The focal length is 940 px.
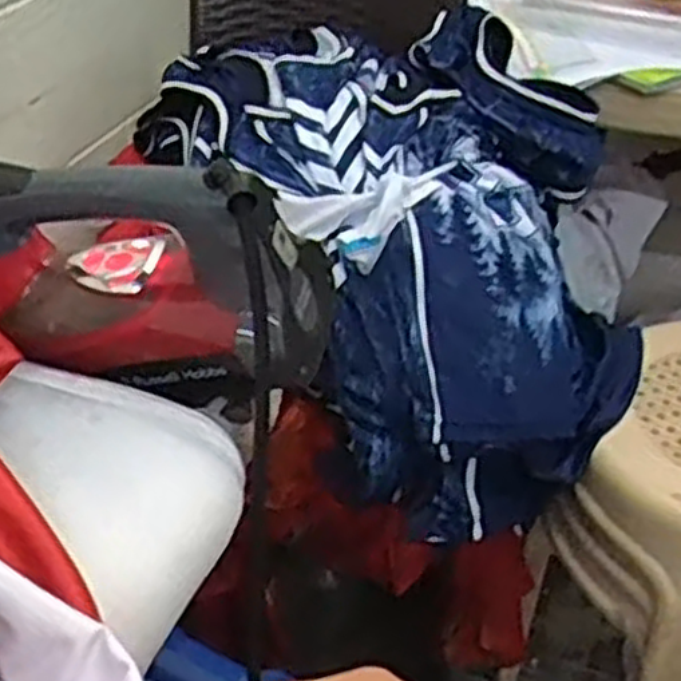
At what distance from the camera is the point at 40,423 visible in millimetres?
496

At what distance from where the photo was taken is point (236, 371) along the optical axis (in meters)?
0.548

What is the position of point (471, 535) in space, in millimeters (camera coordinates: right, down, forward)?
(111, 167, 830)

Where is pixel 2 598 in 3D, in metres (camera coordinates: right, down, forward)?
(-0.125, 0.095, 0.341)

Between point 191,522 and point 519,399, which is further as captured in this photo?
point 519,399

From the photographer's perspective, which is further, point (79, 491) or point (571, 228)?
point (571, 228)

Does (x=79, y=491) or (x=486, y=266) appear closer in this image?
(x=79, y=491)

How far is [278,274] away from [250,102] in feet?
1.215

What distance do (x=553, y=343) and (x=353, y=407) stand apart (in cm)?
18.7

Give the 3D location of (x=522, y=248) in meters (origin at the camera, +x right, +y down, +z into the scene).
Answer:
(0.156, -0.081, 0.832)

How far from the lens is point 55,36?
102.9cm

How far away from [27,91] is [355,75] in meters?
0.381

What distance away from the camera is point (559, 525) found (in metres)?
0.913

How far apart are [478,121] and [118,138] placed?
49.0cm

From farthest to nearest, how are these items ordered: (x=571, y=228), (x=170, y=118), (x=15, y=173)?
(x=571, y=228)
(x=170, y=118)
(x=15, y=173)

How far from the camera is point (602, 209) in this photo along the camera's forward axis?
1.203m

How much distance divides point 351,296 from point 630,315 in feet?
3.052

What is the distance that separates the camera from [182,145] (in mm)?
936

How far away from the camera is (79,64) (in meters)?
1.067

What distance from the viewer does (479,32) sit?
90.1 centimetres

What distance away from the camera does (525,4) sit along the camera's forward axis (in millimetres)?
1019

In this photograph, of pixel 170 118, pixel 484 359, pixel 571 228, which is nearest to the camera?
pixel 484 359

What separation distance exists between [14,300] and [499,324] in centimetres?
40.9
